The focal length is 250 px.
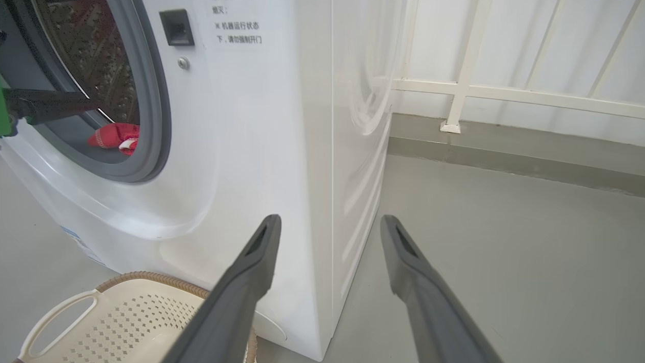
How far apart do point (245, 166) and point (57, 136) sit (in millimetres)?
344

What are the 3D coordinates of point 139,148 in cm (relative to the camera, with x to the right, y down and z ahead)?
(-19.7, -3.5, 26.9)

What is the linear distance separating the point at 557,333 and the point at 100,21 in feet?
3.552

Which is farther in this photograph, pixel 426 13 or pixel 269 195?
pixel 426 13

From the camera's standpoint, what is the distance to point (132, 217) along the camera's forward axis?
0.372m

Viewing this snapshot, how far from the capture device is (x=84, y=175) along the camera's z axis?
0.364m

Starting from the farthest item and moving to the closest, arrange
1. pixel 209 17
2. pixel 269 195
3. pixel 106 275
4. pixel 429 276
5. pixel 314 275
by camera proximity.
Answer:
pixel 106 275 → pixel 314 275 → pixel 269 195 → pixel 209 17 → pixel 429 276

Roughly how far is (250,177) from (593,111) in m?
1.217

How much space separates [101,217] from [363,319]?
1.614 ft

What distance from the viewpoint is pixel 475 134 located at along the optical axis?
101.7cm

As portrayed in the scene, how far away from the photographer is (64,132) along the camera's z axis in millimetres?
349

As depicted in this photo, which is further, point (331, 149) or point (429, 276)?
point (331, 149)

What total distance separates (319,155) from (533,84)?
110.2cm

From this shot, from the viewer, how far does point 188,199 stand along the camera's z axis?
29.0cm

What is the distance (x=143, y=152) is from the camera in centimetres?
26.6

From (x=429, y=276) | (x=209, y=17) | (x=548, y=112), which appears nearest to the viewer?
(x=429, y=276)

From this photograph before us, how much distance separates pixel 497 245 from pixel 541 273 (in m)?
0.108

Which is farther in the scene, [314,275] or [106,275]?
[106,275]

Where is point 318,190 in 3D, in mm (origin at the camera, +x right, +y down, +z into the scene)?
(-4, 8, 211)

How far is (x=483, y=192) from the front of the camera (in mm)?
823

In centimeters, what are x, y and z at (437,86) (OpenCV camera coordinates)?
(45.6, -37.7, 102.2)

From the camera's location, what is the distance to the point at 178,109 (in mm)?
221

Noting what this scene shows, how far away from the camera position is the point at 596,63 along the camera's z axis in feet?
2.847
